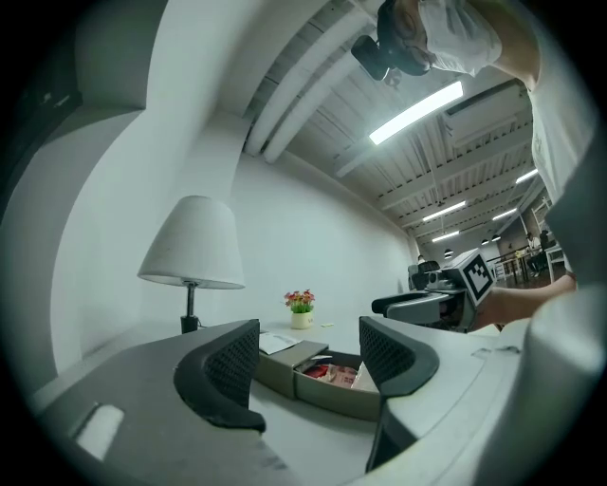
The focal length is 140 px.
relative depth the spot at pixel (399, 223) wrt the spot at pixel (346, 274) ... 7 ft
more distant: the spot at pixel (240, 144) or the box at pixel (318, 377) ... the spot at pixel (240, 144)
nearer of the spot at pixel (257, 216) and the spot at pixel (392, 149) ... the spot at pixel (257, 216)
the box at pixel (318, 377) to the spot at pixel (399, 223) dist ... 16 ft
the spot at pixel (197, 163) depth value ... 3 ft
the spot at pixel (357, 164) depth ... 6 ft
